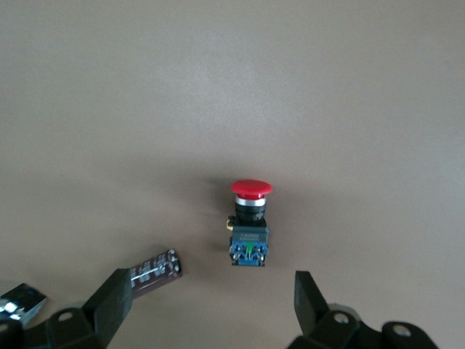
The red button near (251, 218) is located 104 millimetres from the end effector's fingertips.
